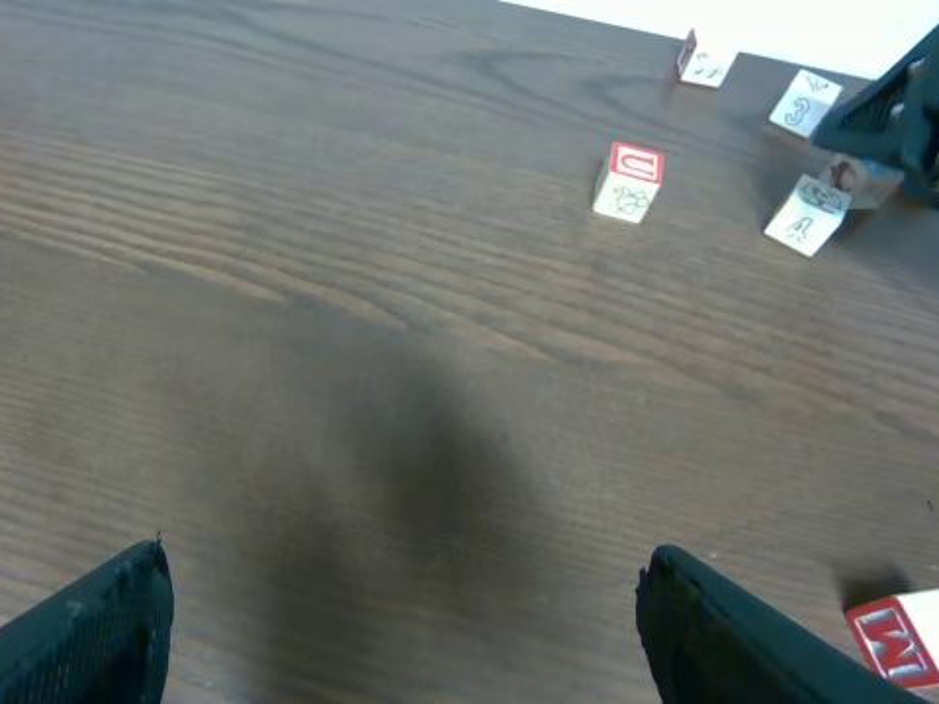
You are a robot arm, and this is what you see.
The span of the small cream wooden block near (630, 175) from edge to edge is 1.2 in.
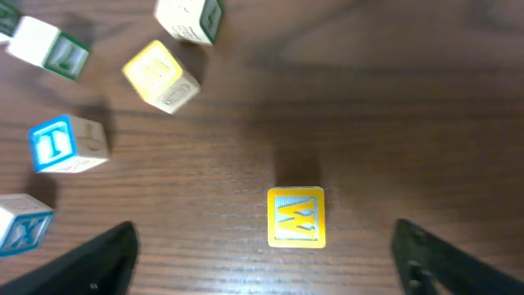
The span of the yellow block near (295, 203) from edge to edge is 1.1 in.
